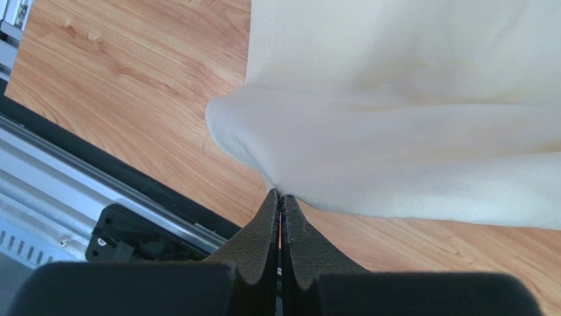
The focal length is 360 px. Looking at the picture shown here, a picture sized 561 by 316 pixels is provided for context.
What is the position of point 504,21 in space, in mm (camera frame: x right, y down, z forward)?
(166, -101, 260)

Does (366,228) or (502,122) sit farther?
(366,228)

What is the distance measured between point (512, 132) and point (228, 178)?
0.751 ft

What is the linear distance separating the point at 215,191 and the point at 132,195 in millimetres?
86

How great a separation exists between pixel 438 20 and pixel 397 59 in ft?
0.135

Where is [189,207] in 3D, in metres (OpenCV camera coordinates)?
(-0.088, 0.047, 0.345)

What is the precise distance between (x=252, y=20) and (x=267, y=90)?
0.057m

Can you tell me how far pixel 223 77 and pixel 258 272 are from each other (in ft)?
0.843

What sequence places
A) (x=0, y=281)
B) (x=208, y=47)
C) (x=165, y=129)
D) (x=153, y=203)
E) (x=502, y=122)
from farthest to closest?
1. (x=0, y=281)
2. (x=153, y=203)
3. (x=165, y=129)
4. (x=208, y=47)
5. (x=502, y=122)

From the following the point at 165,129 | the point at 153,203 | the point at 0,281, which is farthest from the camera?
the point at 0,281

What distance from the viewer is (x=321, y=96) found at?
0.276 meters

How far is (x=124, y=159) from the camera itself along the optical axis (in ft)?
1.111

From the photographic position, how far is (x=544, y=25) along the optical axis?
0.846 ft

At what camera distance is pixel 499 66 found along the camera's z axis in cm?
26.4

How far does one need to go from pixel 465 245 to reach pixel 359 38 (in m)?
0.204

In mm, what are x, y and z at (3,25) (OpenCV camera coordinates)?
(-268, -128, 343)

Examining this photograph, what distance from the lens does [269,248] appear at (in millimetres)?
92

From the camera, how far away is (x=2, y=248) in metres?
0.372

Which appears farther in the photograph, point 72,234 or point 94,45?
point 72,234

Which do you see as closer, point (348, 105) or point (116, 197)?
point (348, 105)

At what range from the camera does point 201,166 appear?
0.331 metres

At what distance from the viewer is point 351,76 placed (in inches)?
10.83

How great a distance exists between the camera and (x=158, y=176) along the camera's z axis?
339 mm
